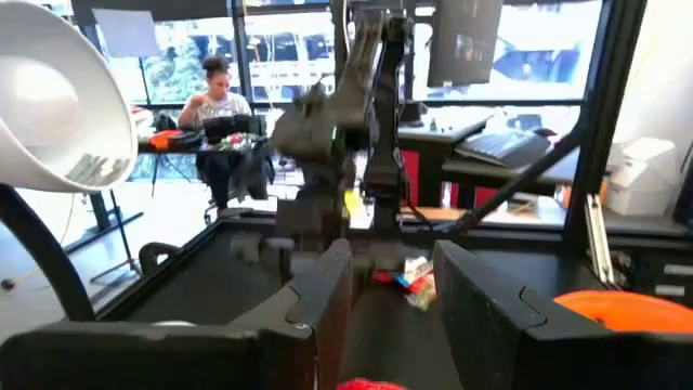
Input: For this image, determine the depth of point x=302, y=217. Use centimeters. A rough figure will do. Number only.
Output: 34
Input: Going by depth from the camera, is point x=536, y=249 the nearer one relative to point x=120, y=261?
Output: Yes
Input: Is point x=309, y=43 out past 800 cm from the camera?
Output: No
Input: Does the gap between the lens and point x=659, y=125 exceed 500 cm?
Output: No
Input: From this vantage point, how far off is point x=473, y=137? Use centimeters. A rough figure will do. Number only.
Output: 114
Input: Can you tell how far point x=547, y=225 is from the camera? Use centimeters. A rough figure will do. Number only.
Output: 71
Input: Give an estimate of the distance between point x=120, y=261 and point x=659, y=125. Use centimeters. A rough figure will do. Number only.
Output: 405
